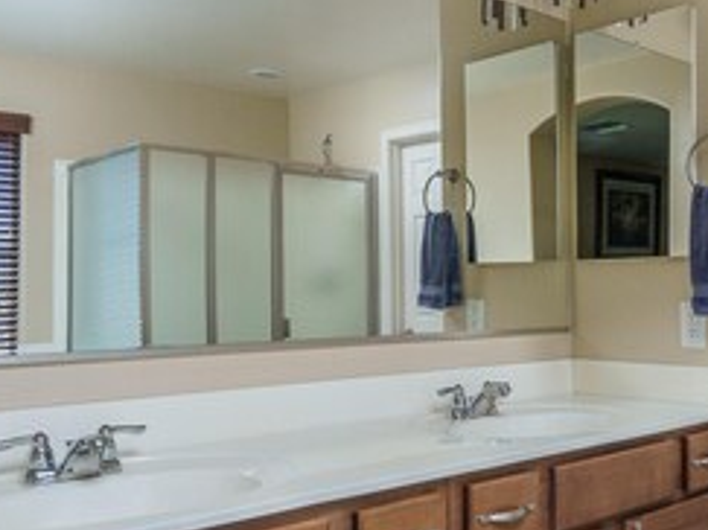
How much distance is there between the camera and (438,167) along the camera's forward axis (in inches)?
88.0

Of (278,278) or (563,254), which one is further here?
(563,254)

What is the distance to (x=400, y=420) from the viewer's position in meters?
2.05

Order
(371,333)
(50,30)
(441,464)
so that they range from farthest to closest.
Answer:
(371,333) > (50,30) > (441,464)

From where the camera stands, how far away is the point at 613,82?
2.32 m

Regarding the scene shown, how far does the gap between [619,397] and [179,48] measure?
139cm

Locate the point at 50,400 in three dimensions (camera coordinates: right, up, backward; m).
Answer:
(-0.51, -0.24, -1.69)

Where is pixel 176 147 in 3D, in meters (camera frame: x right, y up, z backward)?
(-0.33, 0.23, -1.86)

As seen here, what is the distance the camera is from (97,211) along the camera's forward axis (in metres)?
1.77

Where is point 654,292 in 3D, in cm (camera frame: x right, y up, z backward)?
(81, -7, -223)

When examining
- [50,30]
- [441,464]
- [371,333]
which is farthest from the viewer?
[371,333]

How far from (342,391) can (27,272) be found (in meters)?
0.68

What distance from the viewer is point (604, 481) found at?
1.72m

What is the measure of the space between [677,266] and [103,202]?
1.37 metres

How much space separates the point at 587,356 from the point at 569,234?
1.19 feet

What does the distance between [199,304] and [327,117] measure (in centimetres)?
52

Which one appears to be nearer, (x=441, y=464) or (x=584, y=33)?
(x=441, y=464)

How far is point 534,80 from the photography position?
2400 millimetres

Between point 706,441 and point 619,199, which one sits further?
point 619,199

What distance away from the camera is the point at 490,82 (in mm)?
2329

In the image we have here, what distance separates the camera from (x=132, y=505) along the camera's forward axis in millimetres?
1568

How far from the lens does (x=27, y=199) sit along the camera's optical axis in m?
1.71

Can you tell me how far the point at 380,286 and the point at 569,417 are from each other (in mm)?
576
